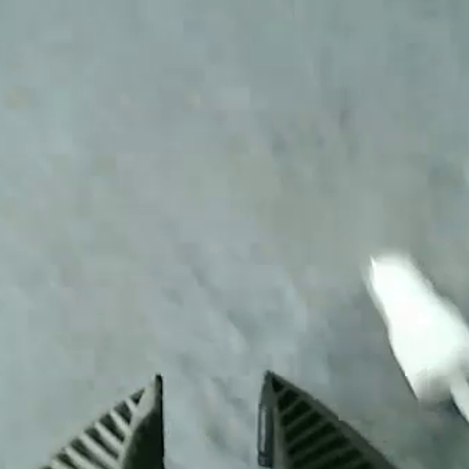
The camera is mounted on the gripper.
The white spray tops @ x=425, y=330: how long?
approximately 4.2 centimeters

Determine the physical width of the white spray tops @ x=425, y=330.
approximately 2.0 centimeters

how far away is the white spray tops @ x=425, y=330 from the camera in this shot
approximately 17.8 centimeters

